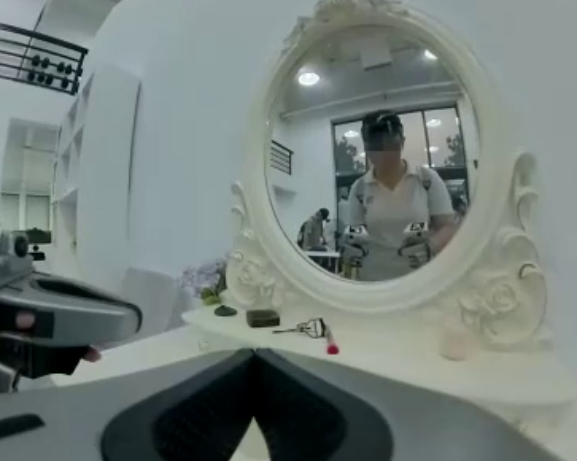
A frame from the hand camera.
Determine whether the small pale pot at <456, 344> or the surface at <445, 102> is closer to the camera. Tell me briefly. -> Looks like the small pale pot at <456, 344>.
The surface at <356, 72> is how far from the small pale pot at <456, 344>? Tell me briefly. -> Somewhere around 55.8 centimeters.
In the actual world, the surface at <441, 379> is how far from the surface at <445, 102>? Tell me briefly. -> Best guess: 47.1 centimeters.
